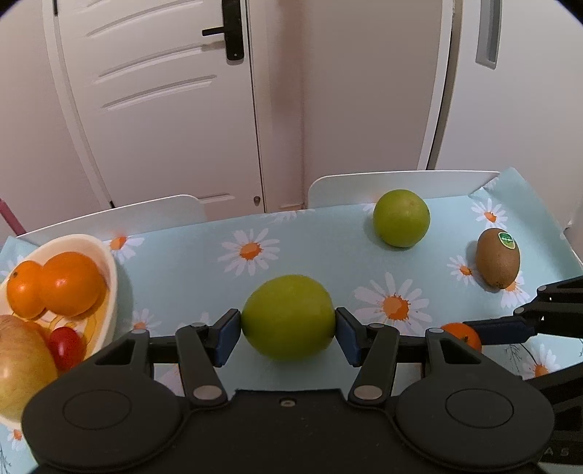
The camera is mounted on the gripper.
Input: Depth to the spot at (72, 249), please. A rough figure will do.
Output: Roughly 0.21m.
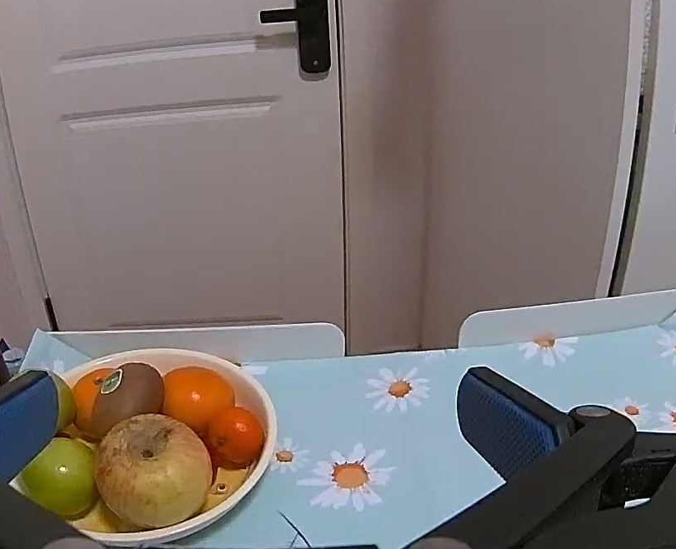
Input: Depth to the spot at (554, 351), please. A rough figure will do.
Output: Roughly 0.55m.
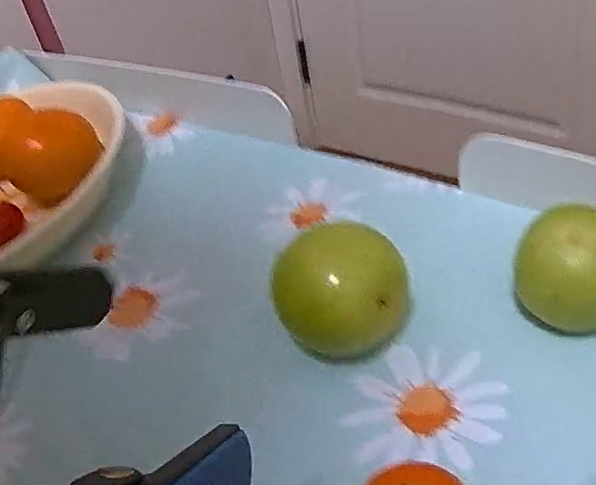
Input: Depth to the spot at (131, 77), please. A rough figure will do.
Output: Roughly 0.45m.
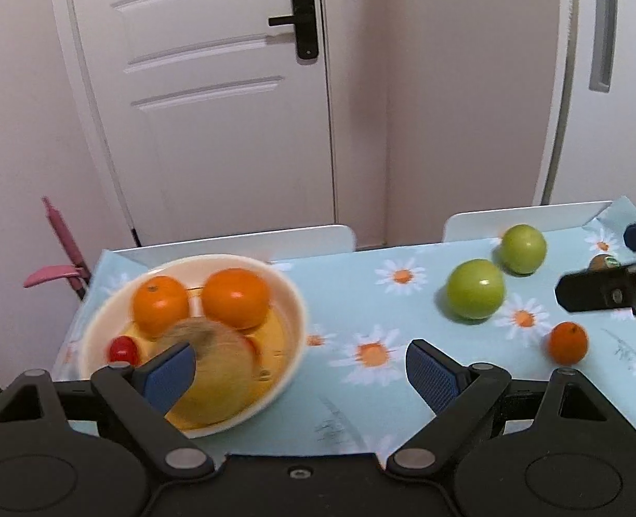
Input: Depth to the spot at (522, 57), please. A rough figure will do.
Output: Roughly 0.44m.
